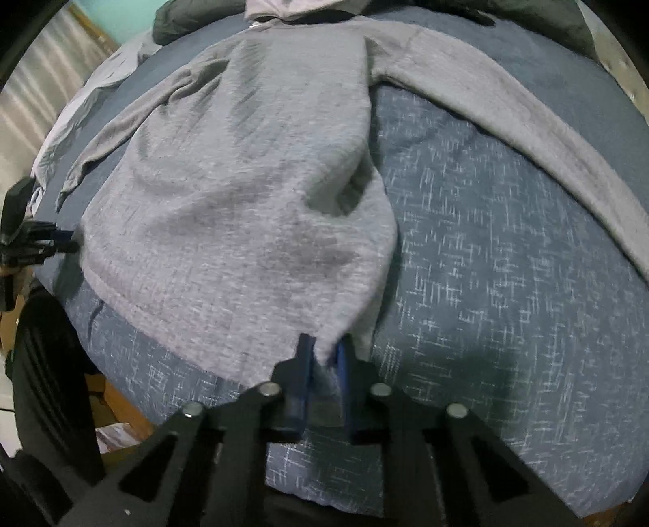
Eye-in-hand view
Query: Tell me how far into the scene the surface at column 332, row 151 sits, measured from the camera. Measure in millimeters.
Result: 155 mm
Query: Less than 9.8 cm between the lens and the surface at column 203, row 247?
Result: no
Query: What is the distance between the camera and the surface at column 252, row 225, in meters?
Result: 0.152 m
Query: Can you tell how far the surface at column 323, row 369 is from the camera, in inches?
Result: 4.5 in
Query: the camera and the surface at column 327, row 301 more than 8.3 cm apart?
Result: yes
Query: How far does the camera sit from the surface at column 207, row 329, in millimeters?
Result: 140 mm
